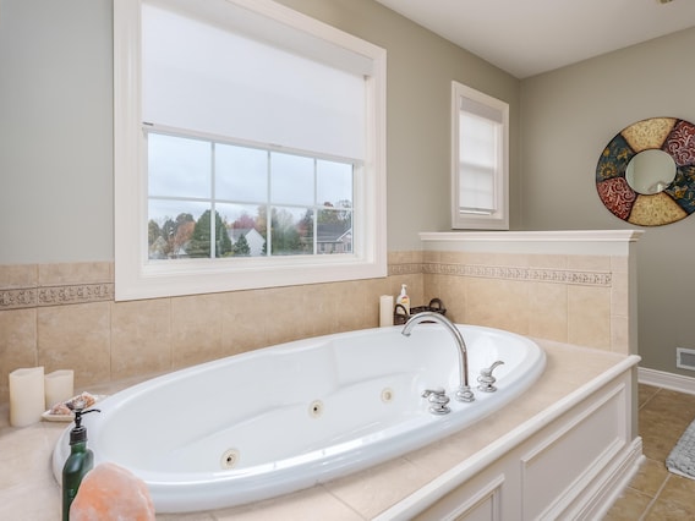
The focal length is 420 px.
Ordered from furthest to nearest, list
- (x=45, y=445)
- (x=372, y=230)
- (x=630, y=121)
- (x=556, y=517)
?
(x=630, y=121) → (x=372, y=230) → (x=556, y=517) → (x=45, y=445)

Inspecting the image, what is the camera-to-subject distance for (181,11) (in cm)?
185

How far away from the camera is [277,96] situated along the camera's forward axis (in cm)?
218

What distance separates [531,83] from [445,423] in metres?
3.54

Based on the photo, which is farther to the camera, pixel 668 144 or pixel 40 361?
pixel 668 144

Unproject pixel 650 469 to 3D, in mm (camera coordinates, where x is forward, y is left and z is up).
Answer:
(1990, -1448, -997)

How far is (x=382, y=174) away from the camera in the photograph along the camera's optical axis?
264cm

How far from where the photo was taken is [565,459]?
152 cm

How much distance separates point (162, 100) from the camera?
5.94 ft

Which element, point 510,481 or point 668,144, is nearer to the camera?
point 510,481

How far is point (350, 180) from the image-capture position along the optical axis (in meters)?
2.65

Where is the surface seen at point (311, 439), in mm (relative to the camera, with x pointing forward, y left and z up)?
(1916, 164, -817)

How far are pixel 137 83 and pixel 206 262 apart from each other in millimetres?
809

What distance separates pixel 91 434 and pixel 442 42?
10.2ft

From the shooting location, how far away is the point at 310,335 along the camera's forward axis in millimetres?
2294

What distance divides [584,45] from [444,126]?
128cm

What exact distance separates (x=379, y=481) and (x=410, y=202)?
82.5 inches

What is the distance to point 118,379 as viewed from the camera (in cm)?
168

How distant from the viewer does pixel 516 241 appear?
8.14ft

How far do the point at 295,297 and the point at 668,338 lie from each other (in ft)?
9.01

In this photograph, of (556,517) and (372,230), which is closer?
(556,517)

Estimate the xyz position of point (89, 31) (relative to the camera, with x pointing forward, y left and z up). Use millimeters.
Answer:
(1612, 980, 873)

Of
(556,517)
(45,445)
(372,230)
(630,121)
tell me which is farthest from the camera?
(630,121)
